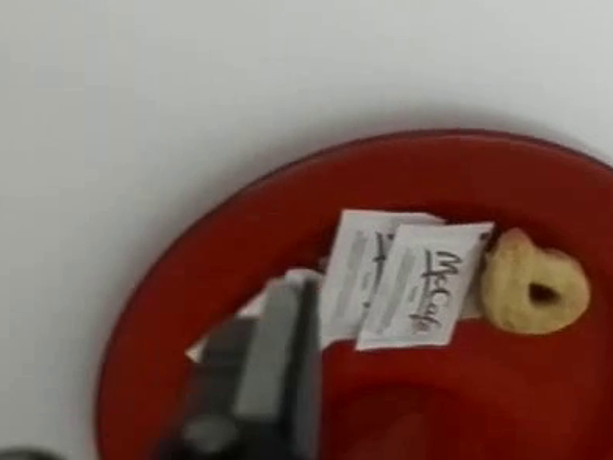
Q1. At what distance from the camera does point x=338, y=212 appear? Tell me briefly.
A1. The camera is separated from point x=338, y=212 by 16.9 in.

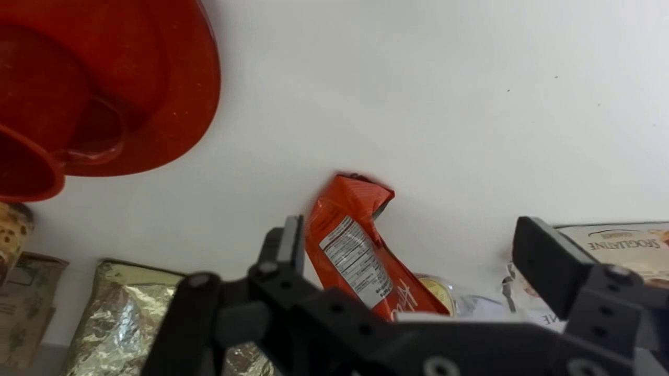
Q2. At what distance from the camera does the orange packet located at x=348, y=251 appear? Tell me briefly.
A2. The camera is separated from the orange packet located at x=348, y=251 by 13.7 in.

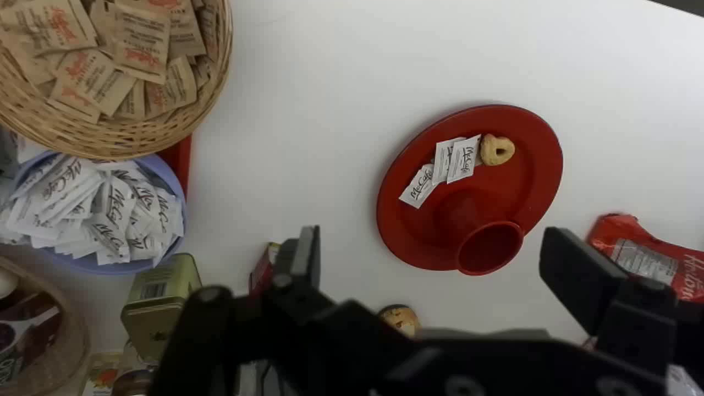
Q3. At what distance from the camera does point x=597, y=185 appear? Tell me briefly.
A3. The camera is separated from point x=597, y=185 by 22.9 in.

